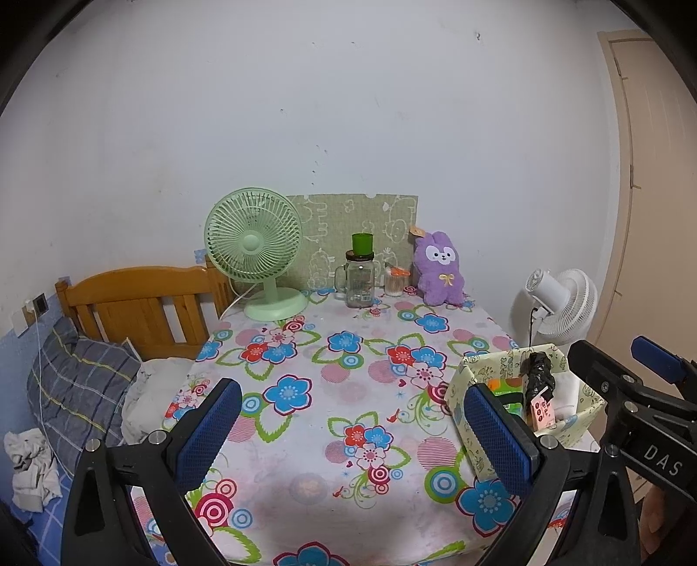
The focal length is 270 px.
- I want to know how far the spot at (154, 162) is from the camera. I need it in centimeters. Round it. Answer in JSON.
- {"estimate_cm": 57}
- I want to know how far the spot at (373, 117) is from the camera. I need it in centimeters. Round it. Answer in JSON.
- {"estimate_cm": 61}
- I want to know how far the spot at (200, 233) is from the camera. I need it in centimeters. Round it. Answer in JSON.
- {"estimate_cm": 70}
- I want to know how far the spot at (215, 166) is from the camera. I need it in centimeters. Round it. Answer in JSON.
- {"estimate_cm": 62}
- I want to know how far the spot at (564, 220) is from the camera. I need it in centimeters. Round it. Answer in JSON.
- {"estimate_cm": 77}
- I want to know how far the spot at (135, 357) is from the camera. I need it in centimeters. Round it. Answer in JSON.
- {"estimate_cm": 75}
